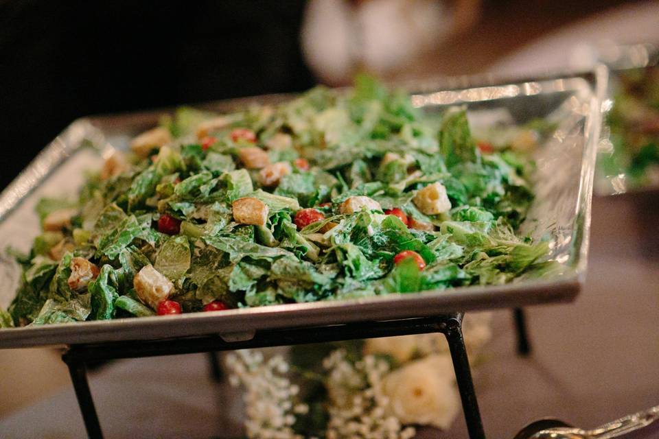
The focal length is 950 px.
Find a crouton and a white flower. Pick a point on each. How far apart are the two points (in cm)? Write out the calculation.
Crouton: at (152, 286), depth ≈ 56.5 cm
White flower: at (423, 392), depth ≈ 65.9 cm
Difference across the image ≈ 19.0 cm
Depth difference = 65.9 − 56.5 = 9.4 cm
Straight-line distance = √(difference across the image² + depth difference²) = √(19.0² + 9.4²) = 21.2 cm
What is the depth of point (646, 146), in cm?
87.6
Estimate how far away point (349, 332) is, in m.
0.553
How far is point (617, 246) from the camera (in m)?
0.836
